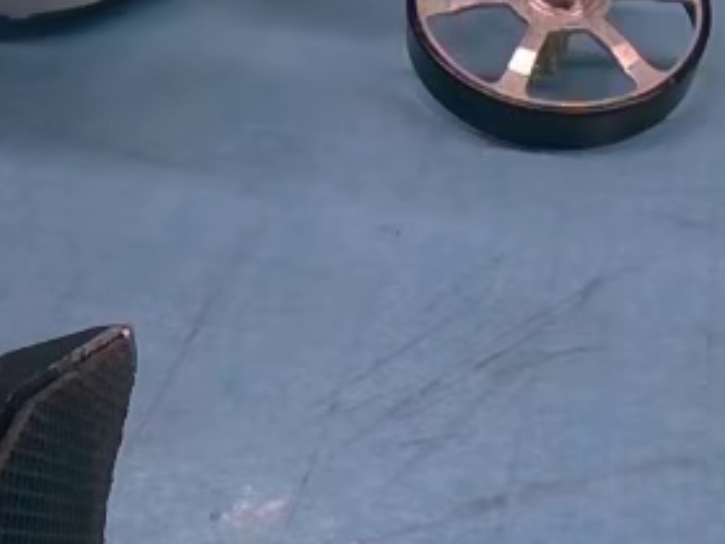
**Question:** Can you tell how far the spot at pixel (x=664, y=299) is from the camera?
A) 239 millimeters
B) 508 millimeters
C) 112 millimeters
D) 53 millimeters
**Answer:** A

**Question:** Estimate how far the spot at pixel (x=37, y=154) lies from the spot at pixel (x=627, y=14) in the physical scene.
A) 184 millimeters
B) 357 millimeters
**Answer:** A

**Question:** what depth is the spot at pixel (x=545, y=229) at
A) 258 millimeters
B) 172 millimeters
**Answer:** A

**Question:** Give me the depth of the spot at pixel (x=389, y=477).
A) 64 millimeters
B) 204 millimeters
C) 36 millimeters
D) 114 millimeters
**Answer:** B

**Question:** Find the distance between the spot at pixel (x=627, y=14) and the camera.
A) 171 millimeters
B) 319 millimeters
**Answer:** B

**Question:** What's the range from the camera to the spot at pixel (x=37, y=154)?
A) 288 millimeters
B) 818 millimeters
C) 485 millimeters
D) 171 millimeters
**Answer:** A

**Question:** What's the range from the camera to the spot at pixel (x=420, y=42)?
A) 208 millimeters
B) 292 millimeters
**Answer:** B

